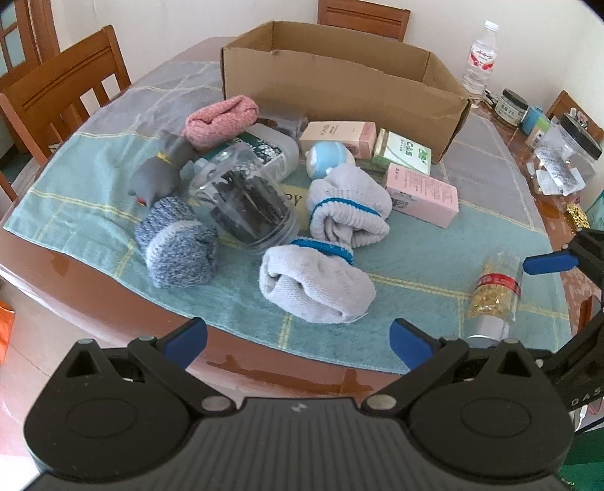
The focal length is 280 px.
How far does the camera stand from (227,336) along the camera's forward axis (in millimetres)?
191

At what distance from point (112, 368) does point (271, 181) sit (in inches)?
6.33

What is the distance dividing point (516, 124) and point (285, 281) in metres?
0.668

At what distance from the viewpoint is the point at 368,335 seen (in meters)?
0.199

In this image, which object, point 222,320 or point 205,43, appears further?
point 205,43

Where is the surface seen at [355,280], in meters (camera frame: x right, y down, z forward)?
(0.038, 0.018, 0.188)

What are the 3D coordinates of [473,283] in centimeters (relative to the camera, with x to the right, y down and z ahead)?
(16.8, 2.8, 23.1)

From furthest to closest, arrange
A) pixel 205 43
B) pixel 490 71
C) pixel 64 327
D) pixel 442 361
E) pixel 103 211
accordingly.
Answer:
pixel 205 43, pixel 490 71, pixel 103 211, pixel 64 327, pixel 442 361

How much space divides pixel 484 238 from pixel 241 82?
1.091 ft

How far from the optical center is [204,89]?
38.8cm

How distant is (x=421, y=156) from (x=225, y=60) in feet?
0.813

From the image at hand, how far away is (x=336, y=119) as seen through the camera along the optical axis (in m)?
0.304

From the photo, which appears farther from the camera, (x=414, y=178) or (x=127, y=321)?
(x=414, y=178)

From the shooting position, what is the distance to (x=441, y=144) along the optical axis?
298 mm

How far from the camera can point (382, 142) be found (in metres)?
0.272

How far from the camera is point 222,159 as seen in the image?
180mm

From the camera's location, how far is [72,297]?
0.191m
